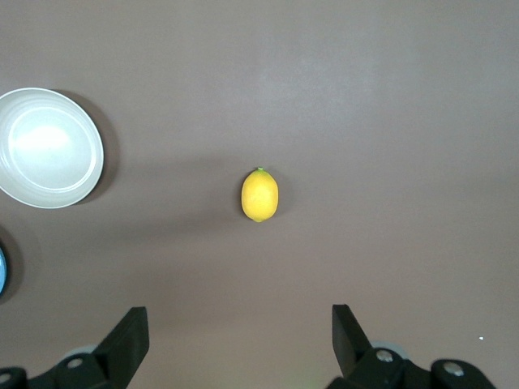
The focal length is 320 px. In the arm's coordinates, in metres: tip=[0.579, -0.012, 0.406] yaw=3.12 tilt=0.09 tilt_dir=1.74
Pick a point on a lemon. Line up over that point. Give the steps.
Lemon: at (260, 186)
Where the gripper would land: (248, 187)
Error right in the picture ≈ 0.019 m
Error up in the picture ≈ 0.002 m
Picture right, in the arm's axes = (cos(yaw), sin(yaw)) = (cos(3.12), sin(3.12)) = (-1.000, 0.022)
Picture up, in the arm's axes = (-sin(yaw), cos(yaw)) = (-0.022, -1.000)
Move = error right * picture right + error up * picture up = 0.019 * (-1.000, 0.022) + 0.002 * (-0.022, -1.000) = (-0.019, -0.002) m
New position = tip + move = (0.579, -0.012) + (-0.019, -0.002) = (0.560, -0.014) m
Distance to move = sqrt((-0.019)^2 + (-0.002)^2) = 0.019 m
Already lined up (within 0.02 m)? 0.019 < 0.02, so yes
